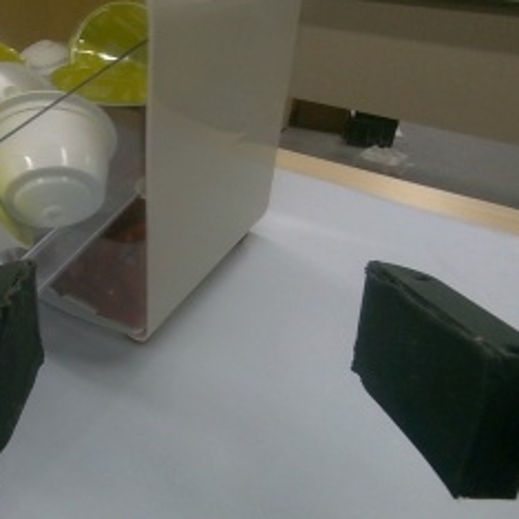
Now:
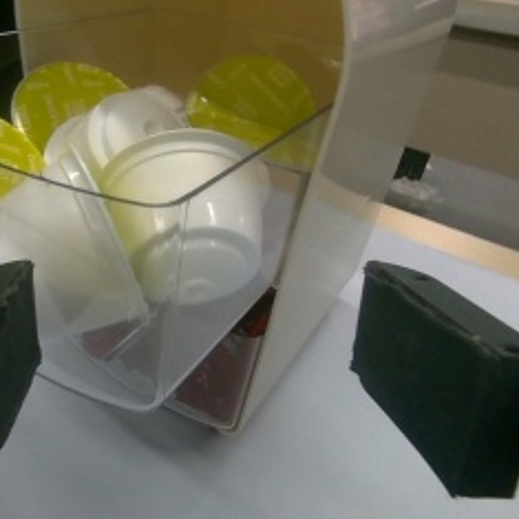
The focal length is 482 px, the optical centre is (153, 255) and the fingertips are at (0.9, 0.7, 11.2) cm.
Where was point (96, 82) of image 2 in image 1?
out of view
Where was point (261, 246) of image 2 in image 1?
[106, 176]
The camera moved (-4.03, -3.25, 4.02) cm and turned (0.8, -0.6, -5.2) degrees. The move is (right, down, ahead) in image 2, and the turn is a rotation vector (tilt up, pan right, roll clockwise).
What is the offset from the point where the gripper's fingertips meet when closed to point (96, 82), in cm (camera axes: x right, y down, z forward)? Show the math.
In image 1: out of view, so can't triangulate
Depth ≈ 19.7 cm
Right of the camera = (x - centre x) · depth / focal length = (96 - 153) · 19.7 / 482 = -2.3 cm
Down from the camera = (y - centre y) · depth / focal length = (82 - 255) · 19.7 / 482 = -7.1 cm
From the fingertips = (right, down, depth) - fingertips = (-2.3, -7.1, 19.7) - (0.9, 0.7, 11.2) = (-3.2, -7.8, 8.5) cm
If I closed now, would that point be between the fingertips? no
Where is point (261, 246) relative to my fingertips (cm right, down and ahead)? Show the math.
In image 1: (106, 176)
Lens distortion: small
Corrected for the turn = (106, 176) rotated by (-0.8, 0.6, 5.2) degrees = (118, 179)
Disparity in x = 118 - 261 = -143 px
Pixels from centre = 118 - 153 = -35 px
Depth = (focal length · move right - pixels from centre · move ahead) / disparity = (482 · (-4.03) - (-35) · 4.02) / (-143) = (-1942.46 - (-140.7)) / (-143) = -1801.76 / (-143) = 12.6 cm
Right of the camera = (x - centre x) · depth / focal length = (261 - 153) · 12.6 / 482 = 2.8 cm
Down from the camera = (y - centre y) · depth / focal length = (246 - 255) · 12.6 / 482 = -0.2 cm
From the fingertips = (right, down, depth) - fingertips = (2.8, -0.2, 12.6) - (0.9, 0.7, 11.2) = (1.9, -0.9, 1.4) cm
If I closed now, would that point be between the fingertips? no
